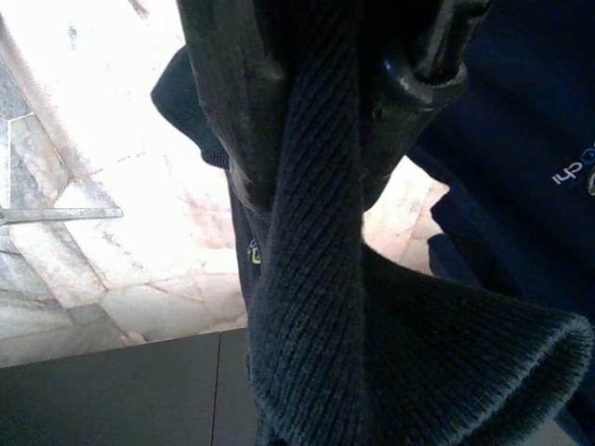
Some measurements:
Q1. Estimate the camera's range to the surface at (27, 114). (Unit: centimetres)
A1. about 70.0 centimetres

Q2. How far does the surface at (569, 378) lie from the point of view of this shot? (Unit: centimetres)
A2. about 6.3 centimetres

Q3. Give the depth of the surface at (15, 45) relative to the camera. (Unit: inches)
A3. about 24.9 inches

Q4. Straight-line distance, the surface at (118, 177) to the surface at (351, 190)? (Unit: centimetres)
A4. about 83.9 centimetres

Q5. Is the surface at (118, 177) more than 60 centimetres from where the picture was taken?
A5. yes

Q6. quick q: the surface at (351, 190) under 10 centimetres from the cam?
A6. yes

